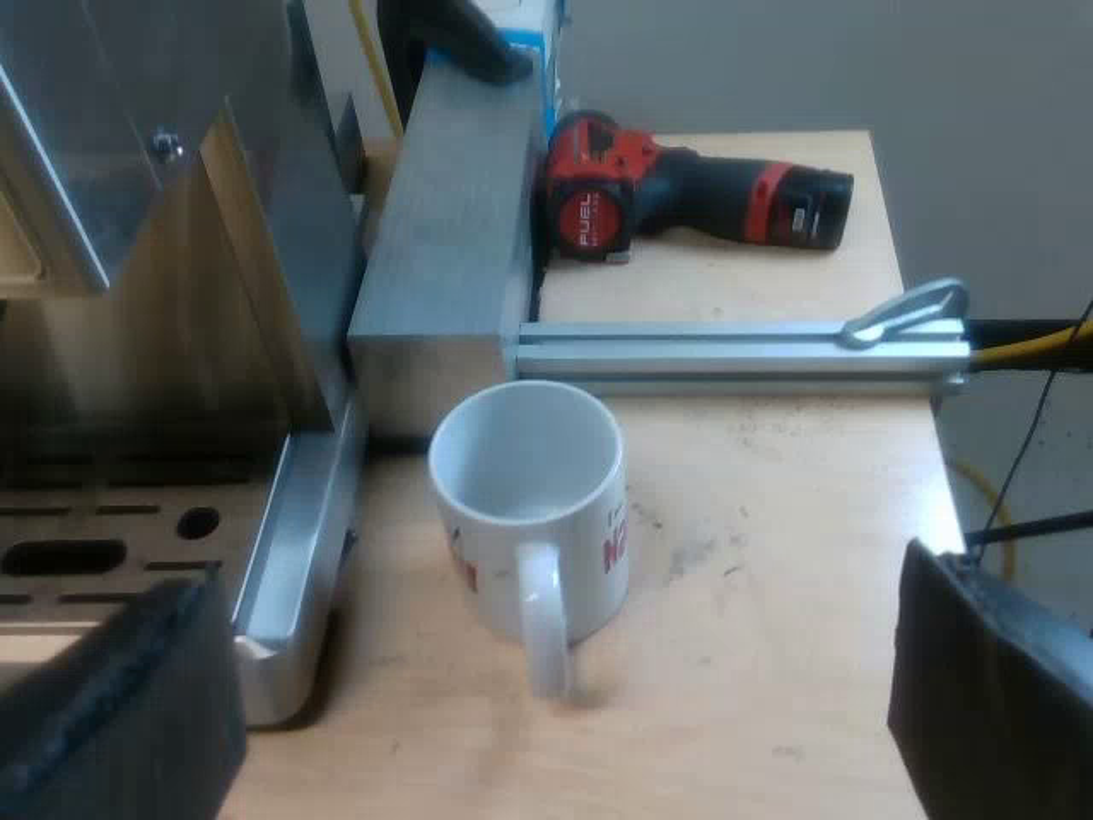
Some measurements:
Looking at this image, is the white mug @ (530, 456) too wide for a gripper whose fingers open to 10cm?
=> no
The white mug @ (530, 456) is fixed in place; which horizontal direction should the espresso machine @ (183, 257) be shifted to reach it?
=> right
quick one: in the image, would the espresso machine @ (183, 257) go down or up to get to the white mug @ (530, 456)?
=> down
